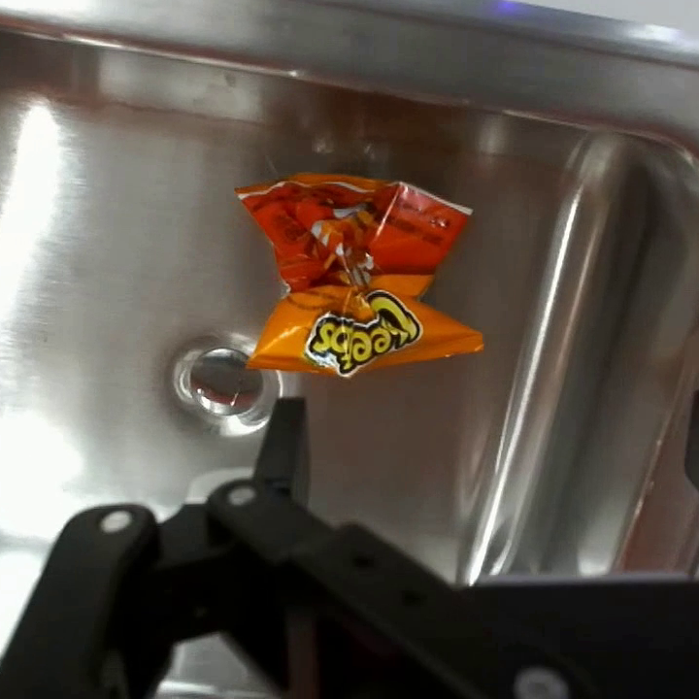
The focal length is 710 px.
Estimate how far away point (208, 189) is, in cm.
38.1
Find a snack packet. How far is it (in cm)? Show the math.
Pixel: (360, 231)
Opposite edges: (353, 177), (366, 368)
Size in the image = sqrt((366 - 353)**2 + (368 - 177)**2) = 191 px
Physical size ~ 9.6 cm
Distance from the camera = focal length * physical size / size in the image = 710 * 9.6 / 191 = 35.7 cm
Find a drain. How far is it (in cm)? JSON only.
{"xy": [226, 391], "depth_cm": 42.1}
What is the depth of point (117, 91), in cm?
36.4
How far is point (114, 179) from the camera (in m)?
0.38
